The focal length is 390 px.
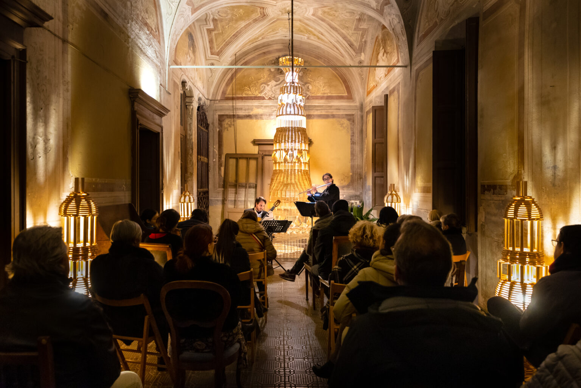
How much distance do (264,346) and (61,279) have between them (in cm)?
238

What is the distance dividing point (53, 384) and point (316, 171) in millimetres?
11005

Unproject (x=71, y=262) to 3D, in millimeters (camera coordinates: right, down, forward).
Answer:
(-2175, 674, 3883)

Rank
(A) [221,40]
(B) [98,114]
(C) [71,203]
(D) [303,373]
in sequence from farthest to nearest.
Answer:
(A) [221,40] > (B) [98,114] > (C) [71,203] > (D) [303,373]

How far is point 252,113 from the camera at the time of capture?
1230 centimetres

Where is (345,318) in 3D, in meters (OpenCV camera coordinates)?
(0.32, 0.72, 2.27)

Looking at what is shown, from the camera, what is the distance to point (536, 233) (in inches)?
137

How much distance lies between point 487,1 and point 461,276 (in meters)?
3.38

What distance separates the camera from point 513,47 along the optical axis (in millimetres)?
4113

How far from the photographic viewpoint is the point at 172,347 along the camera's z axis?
94.7 inches

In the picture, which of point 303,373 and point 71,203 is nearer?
point 303,373

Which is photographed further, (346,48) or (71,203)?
(346,48)

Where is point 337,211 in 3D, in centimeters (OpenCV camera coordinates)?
(55, 20, 452)

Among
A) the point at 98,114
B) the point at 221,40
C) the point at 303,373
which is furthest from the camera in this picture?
the point at 221,40

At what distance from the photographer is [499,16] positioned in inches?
173

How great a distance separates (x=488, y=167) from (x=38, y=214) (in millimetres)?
4865

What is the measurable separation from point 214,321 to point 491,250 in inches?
144

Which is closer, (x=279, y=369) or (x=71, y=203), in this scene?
(x=279, y=369)

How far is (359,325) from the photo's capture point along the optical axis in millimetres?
1253

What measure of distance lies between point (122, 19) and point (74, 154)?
241 centimetres

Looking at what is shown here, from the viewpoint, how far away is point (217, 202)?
12.3m

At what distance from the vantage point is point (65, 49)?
4129mm

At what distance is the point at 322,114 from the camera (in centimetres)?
1225
